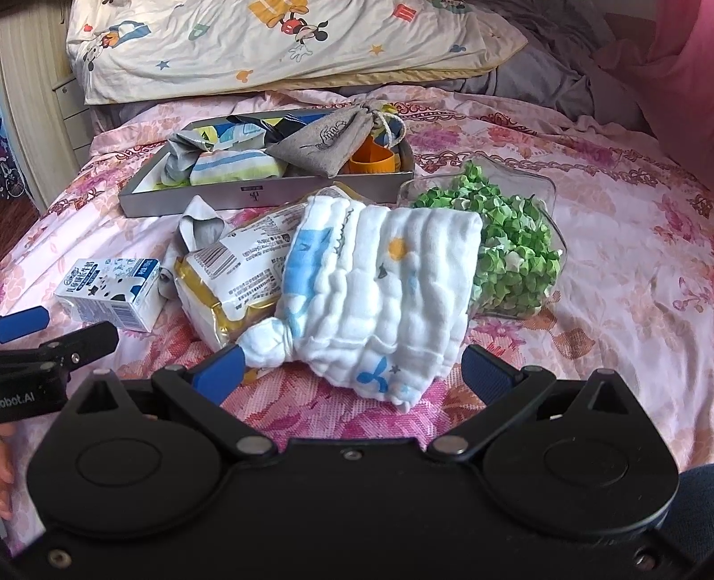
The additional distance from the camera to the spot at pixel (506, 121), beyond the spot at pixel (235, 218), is 25.0 cm.
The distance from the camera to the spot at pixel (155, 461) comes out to 4.7 cm.
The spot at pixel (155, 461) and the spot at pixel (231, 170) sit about 37.1 cm from each other.
